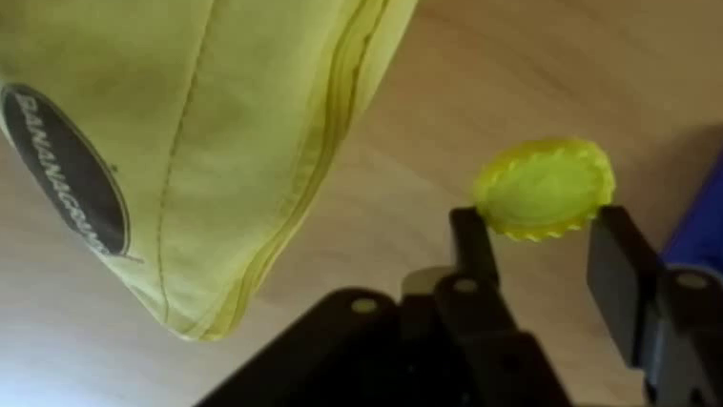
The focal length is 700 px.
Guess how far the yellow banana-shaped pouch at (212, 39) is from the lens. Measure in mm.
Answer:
140
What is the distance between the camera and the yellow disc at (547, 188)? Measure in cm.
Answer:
15.6
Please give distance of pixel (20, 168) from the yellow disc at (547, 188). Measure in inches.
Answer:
6.3
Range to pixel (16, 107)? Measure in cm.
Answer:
15.9
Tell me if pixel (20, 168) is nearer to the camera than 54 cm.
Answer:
Yes
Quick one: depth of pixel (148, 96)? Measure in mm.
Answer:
149
